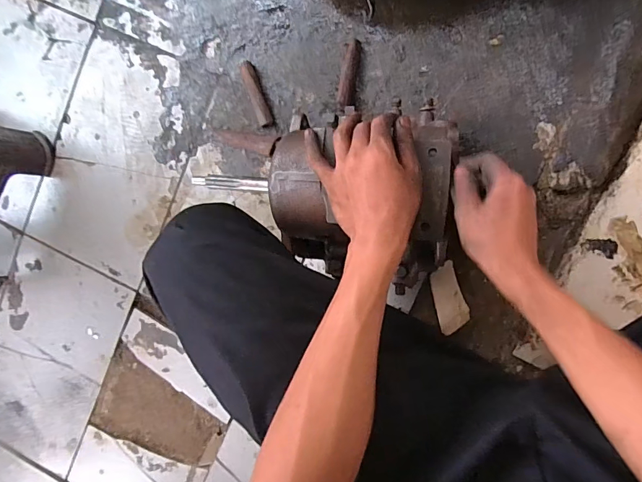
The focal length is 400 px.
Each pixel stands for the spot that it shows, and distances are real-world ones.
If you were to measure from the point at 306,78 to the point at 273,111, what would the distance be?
0.07m

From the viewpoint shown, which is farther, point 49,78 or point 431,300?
point 49,78

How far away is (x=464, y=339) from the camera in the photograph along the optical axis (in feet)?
1.98

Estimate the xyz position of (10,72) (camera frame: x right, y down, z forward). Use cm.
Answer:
(-56.0, -30.7, 77.8)

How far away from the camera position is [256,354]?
14.12 inches

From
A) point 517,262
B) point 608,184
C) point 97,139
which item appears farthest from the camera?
point 97,139

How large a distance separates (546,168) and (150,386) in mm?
757

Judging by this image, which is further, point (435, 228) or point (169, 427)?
point (169, 427)

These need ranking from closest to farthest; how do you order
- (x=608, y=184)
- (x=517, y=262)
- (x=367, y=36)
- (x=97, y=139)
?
(x=517, y=262) < (x=608, y=184) < (x=367, y=36) < (x=97, y=139)

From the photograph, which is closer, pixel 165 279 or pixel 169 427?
pixel 165 279

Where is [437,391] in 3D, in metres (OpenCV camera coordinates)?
(0.116, 0.149, 0.385)

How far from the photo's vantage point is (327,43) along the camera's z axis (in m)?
0.63

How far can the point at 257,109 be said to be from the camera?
0.65 m

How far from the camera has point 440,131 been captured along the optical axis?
0.44 metres

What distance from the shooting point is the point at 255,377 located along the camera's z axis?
35.4 cm

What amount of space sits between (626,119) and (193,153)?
26.18 inches

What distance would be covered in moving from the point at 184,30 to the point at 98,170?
28.3 centimetres

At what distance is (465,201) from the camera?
1.165ft

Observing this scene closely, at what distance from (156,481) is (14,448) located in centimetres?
30.8

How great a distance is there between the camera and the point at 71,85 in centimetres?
75.1

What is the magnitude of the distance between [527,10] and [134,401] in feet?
3.00

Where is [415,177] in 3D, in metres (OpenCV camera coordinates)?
(0.093, -0.062, 0.378)

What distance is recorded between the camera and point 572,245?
22.01 inches
